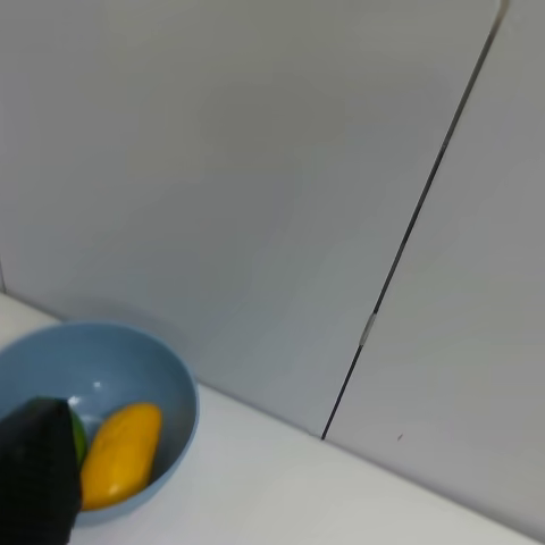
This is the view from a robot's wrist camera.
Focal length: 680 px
Quick check: is the mango-like fruit at 122,455 too wide for fingers that open to 30 mm? -> yes
Which direction on screen, down or up, brings the bowl at 97,361 to the mango-like fruit at 122,455? -> down
